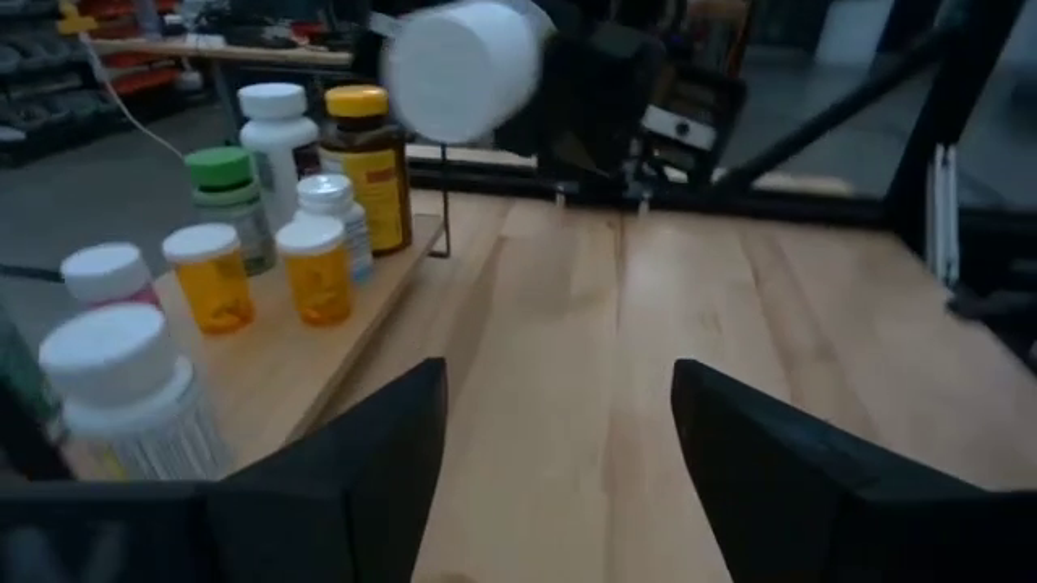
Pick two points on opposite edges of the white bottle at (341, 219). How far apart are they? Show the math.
Physical span ~ 7.4 cm
Edge pixels: (305, 178), (371, 252)
Apparent span = sqrt((371 - 305)**2 + (252 - 178)**2) = 99 px
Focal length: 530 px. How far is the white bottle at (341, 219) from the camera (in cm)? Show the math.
Distance from the camera = focal length * physical span / apparent span = 530 * 7.4 / 99 = 39.6 cm
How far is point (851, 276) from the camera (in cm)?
55.0
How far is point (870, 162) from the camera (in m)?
2.66
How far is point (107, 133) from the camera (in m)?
3.54
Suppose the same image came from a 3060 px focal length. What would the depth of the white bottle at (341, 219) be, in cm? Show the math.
Distance from the camera = focal length * physical span / apparent span = 3060 * 7.4 / 99 = 228.7 cm
